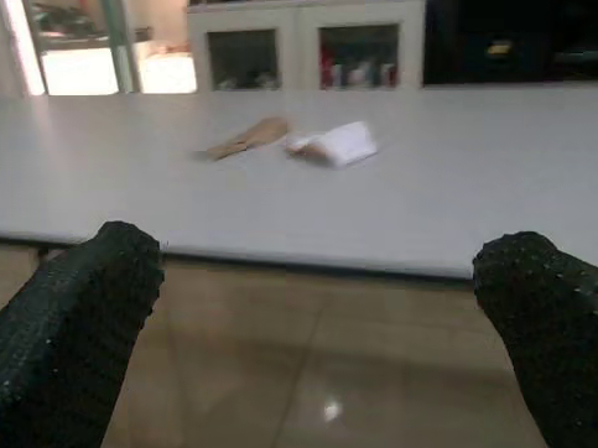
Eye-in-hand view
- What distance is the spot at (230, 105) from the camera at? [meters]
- Approx. 0.886 meters
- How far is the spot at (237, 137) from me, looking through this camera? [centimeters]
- Approx. 68.0 centimeters
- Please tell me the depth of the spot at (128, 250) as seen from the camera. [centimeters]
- Approx. 9.2 centimeters
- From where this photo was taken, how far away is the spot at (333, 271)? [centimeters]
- Approx. 38.0 centimeters
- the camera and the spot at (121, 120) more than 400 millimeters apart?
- Yes
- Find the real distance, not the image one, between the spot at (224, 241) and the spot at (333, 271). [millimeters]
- Approx. 104 millimeters
